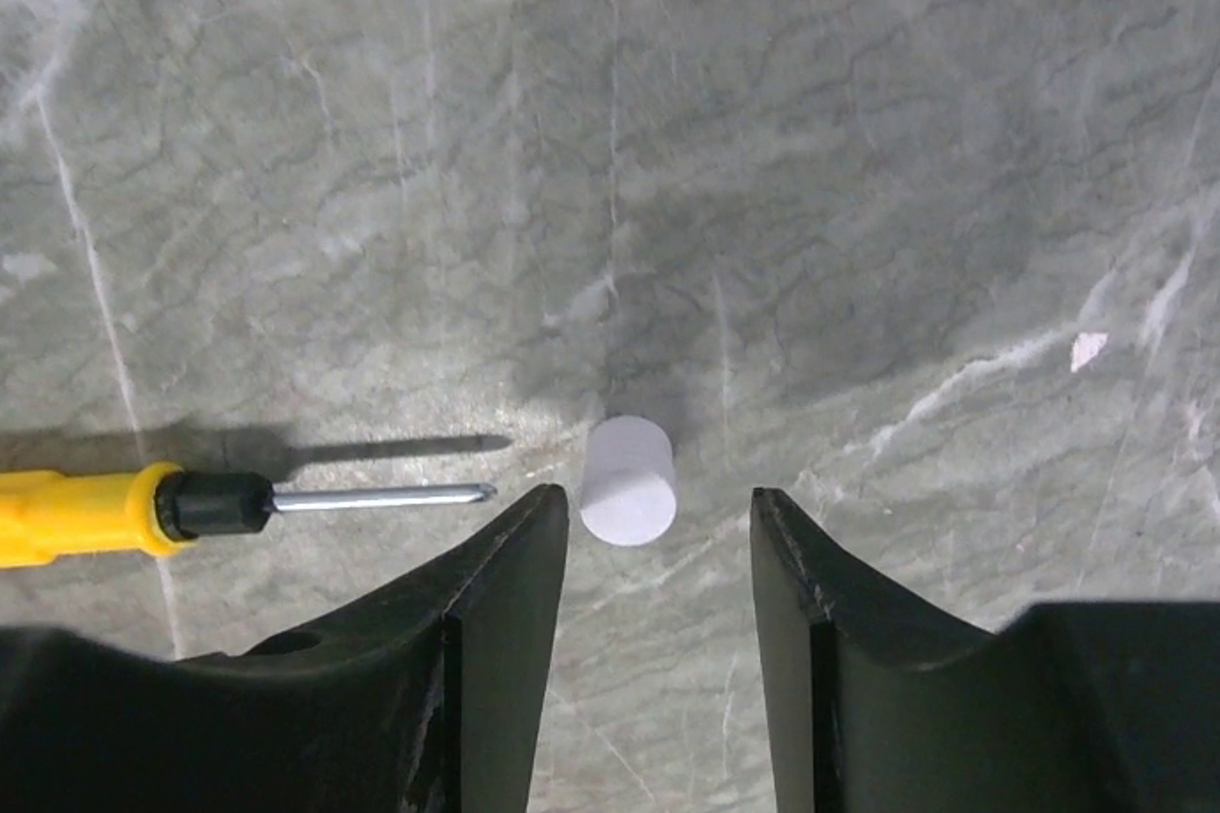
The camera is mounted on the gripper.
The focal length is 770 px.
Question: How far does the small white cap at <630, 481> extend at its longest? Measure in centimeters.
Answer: about 2.8 centimeters

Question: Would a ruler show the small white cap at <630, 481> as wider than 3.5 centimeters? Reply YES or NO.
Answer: NO

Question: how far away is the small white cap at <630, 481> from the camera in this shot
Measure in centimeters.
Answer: about 15.1 centimeters

